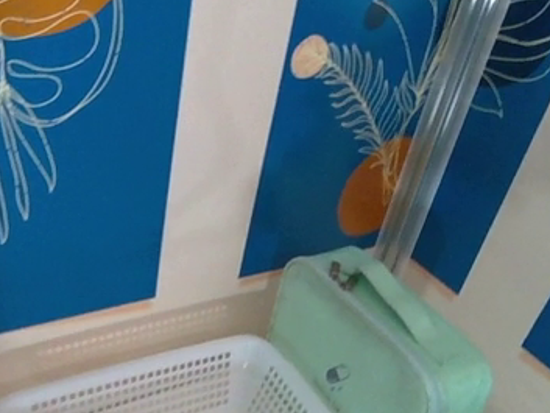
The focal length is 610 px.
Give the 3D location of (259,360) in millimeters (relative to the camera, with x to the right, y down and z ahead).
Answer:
(-20, 192, 757)

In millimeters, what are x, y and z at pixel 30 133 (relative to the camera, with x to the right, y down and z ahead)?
(-230, -69, 559)

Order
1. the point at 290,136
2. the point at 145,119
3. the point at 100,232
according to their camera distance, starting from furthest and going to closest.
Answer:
the point at 290,136 > the point at 100,232 > the point at 145,119

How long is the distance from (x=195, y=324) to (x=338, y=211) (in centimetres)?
25.7

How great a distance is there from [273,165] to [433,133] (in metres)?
0.251

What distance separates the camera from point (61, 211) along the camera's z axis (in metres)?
0.621

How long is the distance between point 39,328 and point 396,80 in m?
0.535

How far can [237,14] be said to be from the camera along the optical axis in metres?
0.624

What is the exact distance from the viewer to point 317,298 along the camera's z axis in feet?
2.353

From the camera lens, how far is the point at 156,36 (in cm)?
58.4

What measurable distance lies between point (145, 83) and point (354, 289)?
1.037 feet

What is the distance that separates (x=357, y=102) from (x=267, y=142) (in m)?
0.134

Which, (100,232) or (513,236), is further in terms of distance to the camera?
(513,236)

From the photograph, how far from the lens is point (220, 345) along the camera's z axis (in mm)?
746

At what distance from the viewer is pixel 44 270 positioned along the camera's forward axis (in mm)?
647

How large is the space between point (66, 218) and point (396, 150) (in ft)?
1.544

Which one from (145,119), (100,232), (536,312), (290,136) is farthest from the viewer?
(536,312)

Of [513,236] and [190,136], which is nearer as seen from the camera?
[190,136]

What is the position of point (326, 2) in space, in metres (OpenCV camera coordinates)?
(0.054, -0.218, 0.678)

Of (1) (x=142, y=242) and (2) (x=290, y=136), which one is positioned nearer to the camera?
(1) (x=142, y=242)

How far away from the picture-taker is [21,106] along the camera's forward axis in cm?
54.0

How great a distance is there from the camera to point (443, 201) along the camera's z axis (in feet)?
2.988

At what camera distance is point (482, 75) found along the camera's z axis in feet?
2.730
